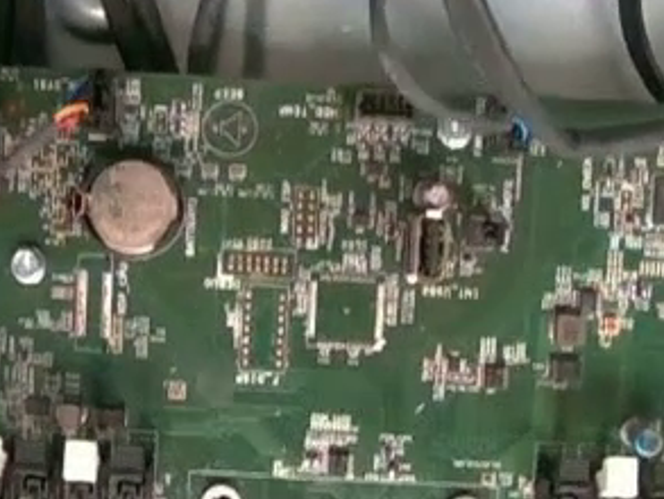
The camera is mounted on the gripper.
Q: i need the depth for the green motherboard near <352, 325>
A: ~207 millimeters
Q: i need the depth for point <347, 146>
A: ~208 millimeters
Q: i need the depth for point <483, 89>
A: ~214 millimeters
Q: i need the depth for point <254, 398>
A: ~206 millimeters
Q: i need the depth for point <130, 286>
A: ~205 millimeters
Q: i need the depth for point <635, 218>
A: ~210 millimeters
